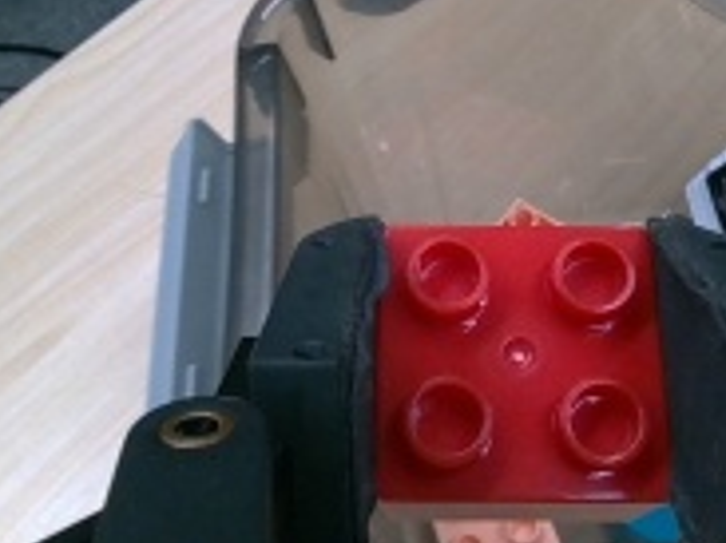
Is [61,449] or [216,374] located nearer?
[216,374]

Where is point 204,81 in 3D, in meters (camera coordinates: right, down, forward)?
(-0.069, -0.084, 0.383)

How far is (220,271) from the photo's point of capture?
0.657 ft

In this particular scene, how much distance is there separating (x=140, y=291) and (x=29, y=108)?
11.7 centimetres

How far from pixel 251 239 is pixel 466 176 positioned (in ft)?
0.533

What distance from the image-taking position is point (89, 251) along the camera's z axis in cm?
34.7

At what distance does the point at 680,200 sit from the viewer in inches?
12.20

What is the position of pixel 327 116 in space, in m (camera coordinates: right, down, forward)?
(-0.009, -0.042, 0.234)

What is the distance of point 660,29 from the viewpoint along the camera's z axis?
0.342 m

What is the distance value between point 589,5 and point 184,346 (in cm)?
17.4

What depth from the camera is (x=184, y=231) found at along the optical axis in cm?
20.4

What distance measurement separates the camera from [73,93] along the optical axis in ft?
1.288

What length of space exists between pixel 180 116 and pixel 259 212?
0.206 metres

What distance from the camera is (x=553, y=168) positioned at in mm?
327

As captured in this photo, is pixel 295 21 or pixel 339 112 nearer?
pixel 295 21

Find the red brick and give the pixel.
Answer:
(517, 366)

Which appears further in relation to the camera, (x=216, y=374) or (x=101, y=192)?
(x=101, y=192)

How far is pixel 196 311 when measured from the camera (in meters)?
0.194
